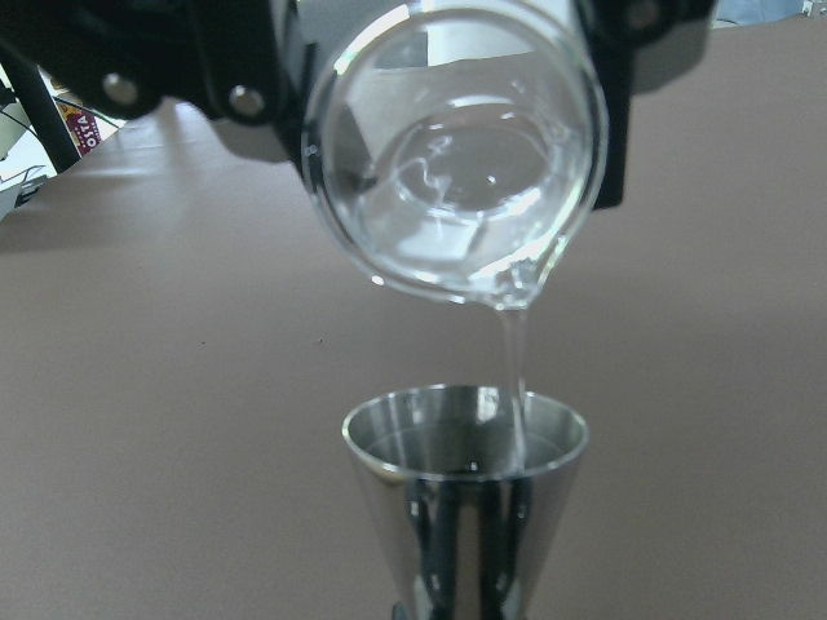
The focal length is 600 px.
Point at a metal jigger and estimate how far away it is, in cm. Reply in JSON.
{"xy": [465, 503], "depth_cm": 10.9}
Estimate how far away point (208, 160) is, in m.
0.814
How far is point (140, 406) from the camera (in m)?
0.415
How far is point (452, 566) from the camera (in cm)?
12.0
